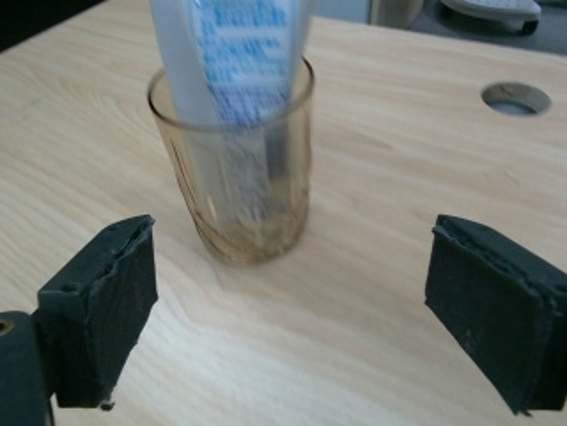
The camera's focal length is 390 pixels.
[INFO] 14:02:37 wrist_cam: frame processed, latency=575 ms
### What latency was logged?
575 ms

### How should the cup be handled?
Gently, keeping it upright.

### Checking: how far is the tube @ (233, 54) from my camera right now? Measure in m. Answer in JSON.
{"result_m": 0.160}

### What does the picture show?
A gripper's two dark padded fingers are open above a light wooden surface, near a tinted clear cup with a white and blue tube standing in it.

